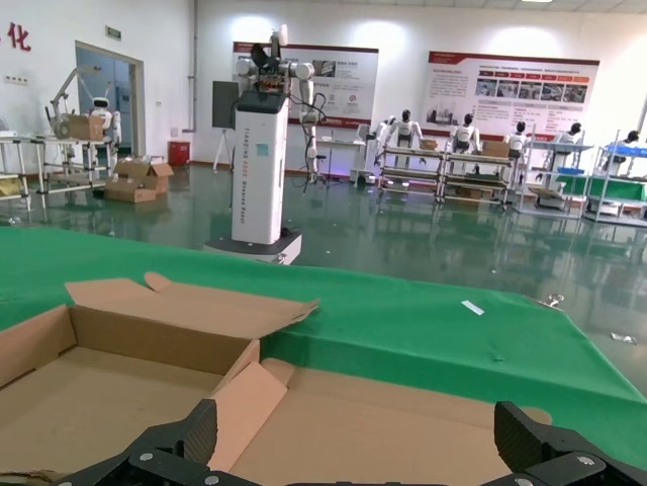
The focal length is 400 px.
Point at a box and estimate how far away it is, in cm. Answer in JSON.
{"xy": [492, 149], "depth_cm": 591.9}
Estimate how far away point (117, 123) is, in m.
5.03
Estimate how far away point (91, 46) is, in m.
5.08
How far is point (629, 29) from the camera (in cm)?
566.9
